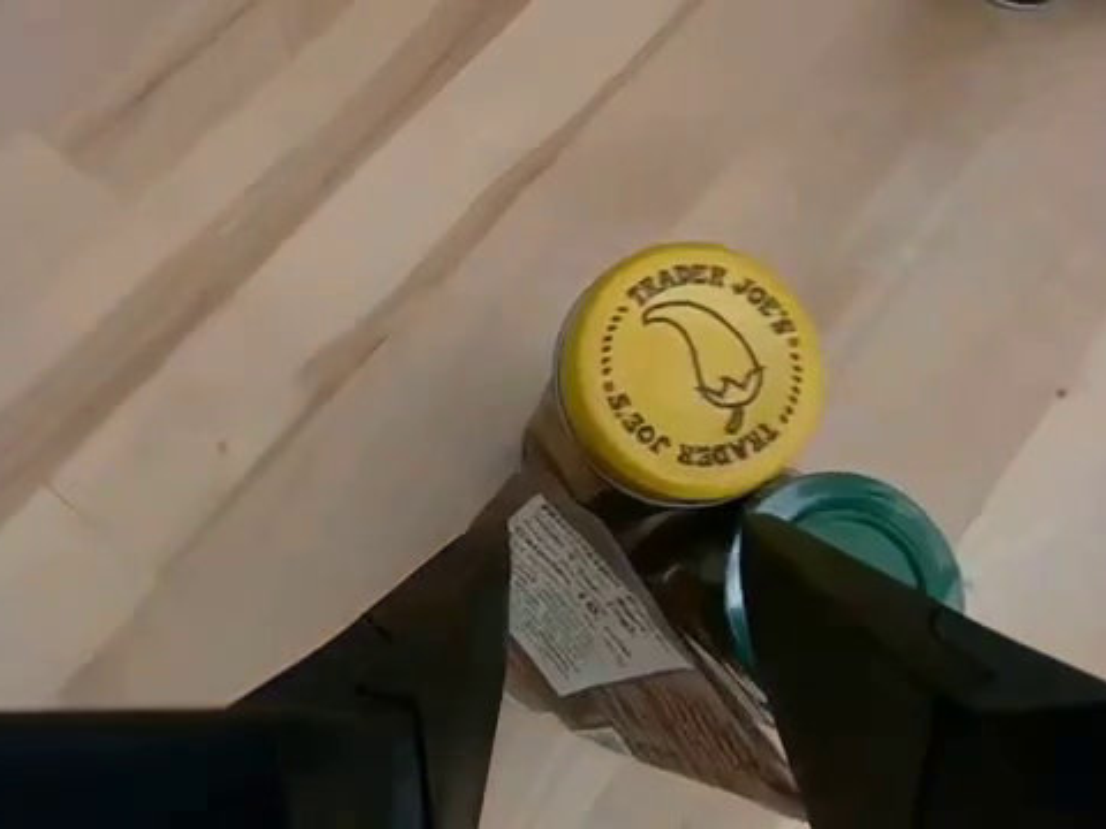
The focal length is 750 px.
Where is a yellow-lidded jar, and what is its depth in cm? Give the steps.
Position in the image: (687, 367)
Edges: (578, 450), (799, 303)
Size in pixels = sqrt((799 - 578)^2 + (450 - 303)^2) = 265 px
True size: about 5.0 cm
Depth = focal length * true size / size in pixels = 750 * 5.0 / 265 = 14.2 cm
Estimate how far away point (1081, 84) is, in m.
0.287
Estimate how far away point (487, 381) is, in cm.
24.0
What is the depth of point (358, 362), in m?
0.237
